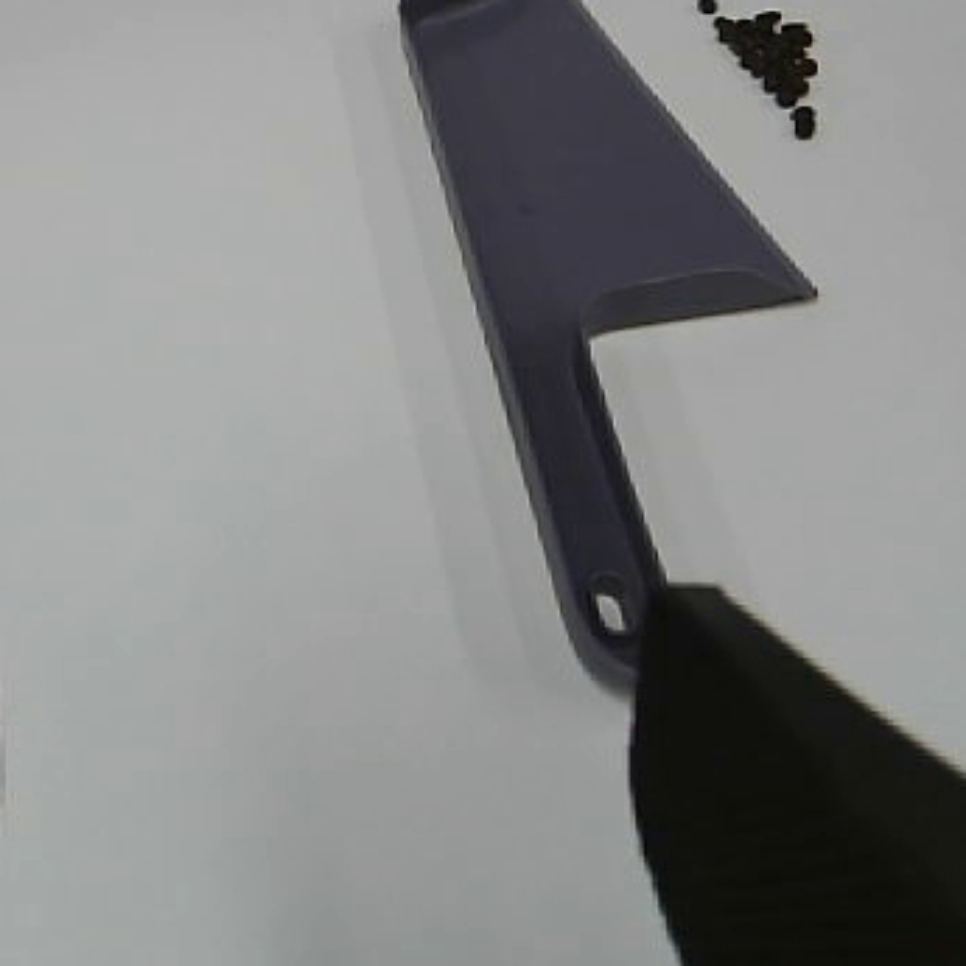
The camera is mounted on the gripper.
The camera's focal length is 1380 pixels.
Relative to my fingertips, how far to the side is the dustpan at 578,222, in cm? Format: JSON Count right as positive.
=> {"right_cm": 10.1}
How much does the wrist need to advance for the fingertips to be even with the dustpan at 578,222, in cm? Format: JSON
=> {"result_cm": 36.2}
